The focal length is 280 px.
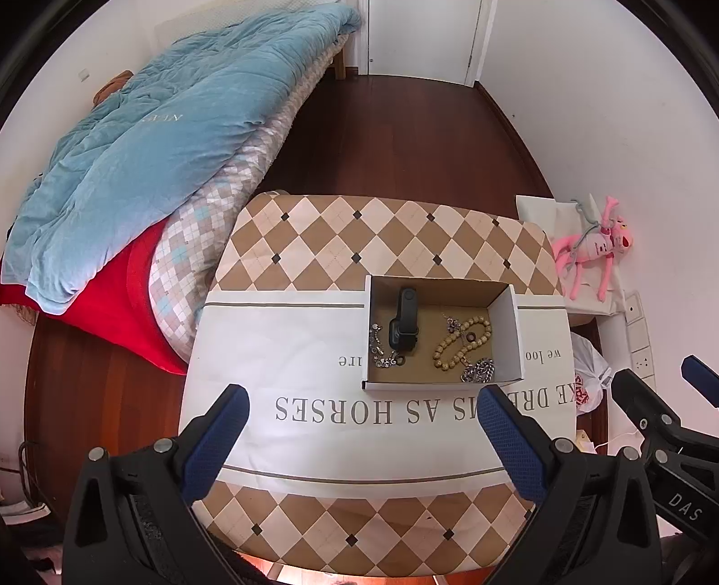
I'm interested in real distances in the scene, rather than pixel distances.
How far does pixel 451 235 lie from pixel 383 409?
0.288 meters

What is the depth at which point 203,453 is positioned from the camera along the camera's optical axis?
0.219 ft

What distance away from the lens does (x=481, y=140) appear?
132.3 cm

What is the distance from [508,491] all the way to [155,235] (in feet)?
2.183

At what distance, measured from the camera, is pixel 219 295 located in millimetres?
384

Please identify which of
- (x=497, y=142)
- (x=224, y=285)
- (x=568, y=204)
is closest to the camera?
(x=224, y=285)

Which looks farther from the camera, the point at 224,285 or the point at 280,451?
the point at 224,285

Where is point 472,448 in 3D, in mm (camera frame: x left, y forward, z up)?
(-143, 288, -194)

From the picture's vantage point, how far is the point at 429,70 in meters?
1.655

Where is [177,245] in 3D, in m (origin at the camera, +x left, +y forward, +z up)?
(0.306, 0.390, 0.083)

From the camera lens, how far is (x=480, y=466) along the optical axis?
27.7cm

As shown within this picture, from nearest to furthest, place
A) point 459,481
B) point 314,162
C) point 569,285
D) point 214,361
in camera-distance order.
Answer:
point 459,481 < point 214,361 < point 569,285 < point 314,162

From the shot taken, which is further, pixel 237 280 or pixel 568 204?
pixel 568 204

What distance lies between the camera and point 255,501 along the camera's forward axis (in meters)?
0.257

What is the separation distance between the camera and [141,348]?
0.478 metres

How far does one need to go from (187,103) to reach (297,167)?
2.699ft

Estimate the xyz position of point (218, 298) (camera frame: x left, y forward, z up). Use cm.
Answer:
(21.3, 38.1, -0.7)

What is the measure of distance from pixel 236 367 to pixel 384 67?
7.743ft

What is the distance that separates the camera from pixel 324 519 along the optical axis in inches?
9.86

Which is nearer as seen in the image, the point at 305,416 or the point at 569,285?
the point at 305,416

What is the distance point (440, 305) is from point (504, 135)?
1639 mm

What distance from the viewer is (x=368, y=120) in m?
1.369

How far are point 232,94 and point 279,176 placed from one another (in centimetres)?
73.2
